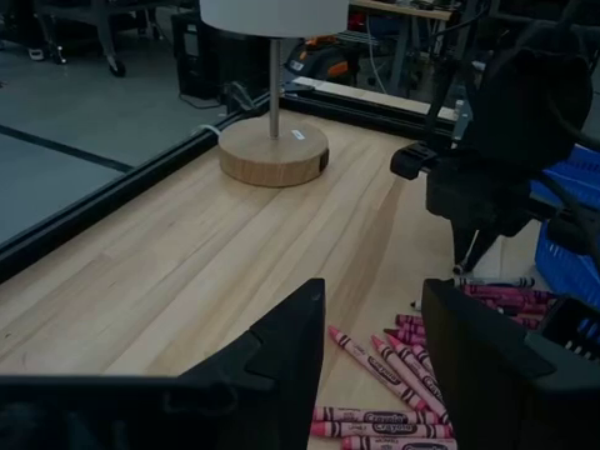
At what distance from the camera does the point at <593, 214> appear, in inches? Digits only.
11.1
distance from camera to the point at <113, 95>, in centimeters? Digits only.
299.1
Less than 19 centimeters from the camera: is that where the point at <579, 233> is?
no
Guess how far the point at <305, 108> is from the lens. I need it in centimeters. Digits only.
68.6
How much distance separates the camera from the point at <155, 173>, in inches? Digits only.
19.1
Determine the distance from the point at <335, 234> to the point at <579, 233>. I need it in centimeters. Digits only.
22.2
